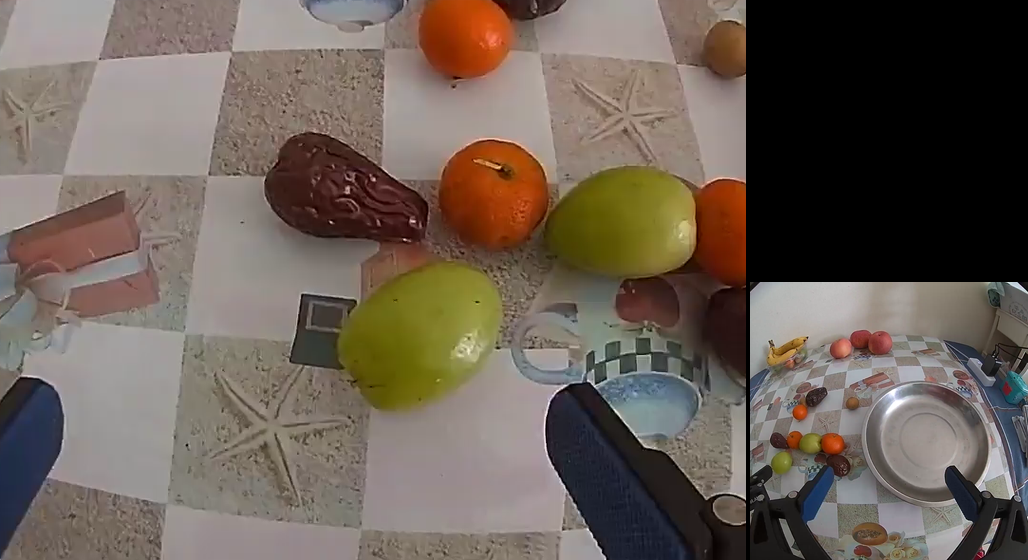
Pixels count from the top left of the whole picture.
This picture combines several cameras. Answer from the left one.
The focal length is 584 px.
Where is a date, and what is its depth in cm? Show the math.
Location: (344, 201)
Edges: (274, 163), (423, 238)
Apparent size = sqrt((423 - 274)^2 + (238 - 163)^2) = 167 px
Physical size: about 5.4 cm
Distance = focal length * physical size / apparent size = 584 * 5.4 / 167 = 18.9 cm
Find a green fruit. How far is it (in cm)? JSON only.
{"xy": [421, 335], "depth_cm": 15.1}
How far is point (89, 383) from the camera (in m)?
0.19
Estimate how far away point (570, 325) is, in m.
0.18
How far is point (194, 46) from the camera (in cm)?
24.7
